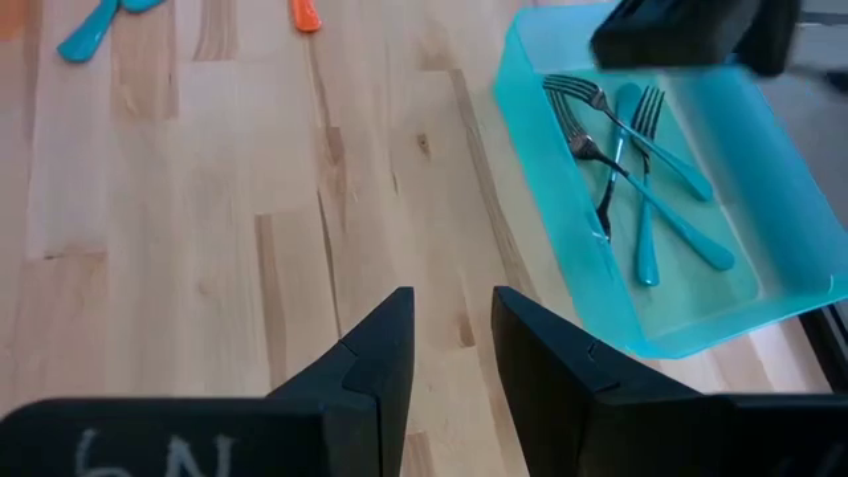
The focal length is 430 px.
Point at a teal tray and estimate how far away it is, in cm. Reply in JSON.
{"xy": [770, 219], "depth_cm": 33.8}
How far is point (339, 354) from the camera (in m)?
0.070
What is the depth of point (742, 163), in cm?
35.2
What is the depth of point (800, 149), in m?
0.401
